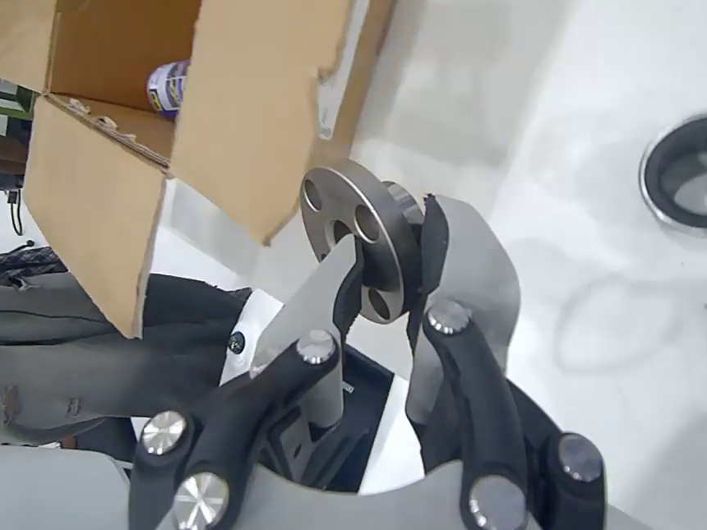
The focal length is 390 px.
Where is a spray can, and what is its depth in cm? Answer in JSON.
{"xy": [167, 81], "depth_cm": 41.3}
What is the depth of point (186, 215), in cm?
54.8
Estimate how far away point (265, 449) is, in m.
0.073
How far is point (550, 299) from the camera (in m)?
0.258
